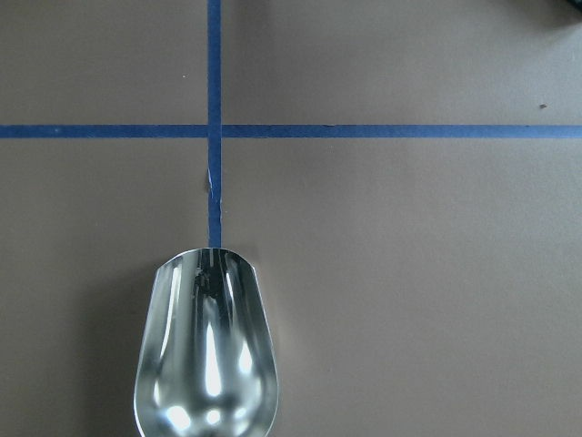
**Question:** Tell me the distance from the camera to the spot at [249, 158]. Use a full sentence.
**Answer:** The depth of the spot at [249, 158] is 32.4cm.

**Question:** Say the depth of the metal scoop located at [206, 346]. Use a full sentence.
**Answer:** The metal scoop located at [206, 346] sits 30.1cm from the camera.

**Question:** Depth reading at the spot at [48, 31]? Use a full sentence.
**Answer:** Along the camera's viewing axis, the spot at [48, 31] is 31.6cm out.

